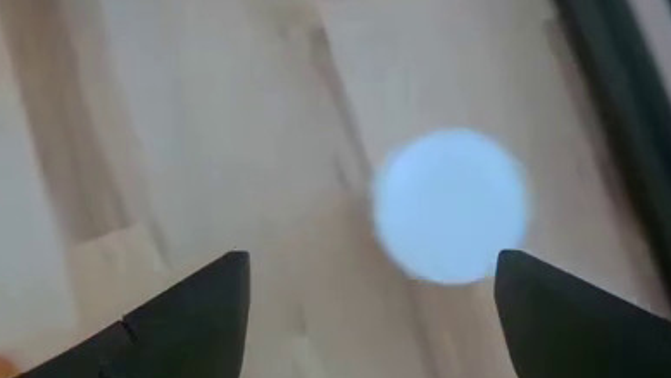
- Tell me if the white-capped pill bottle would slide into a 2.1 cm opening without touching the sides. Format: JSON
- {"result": false}
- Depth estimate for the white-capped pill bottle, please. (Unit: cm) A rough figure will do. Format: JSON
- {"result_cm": 16}
